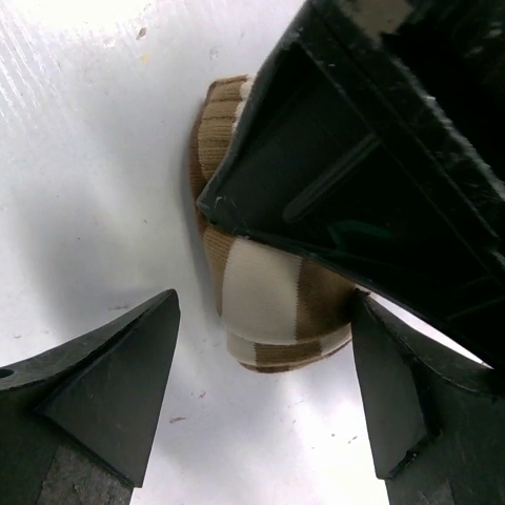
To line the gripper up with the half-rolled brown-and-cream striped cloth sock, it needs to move 7 millimetres to the right.
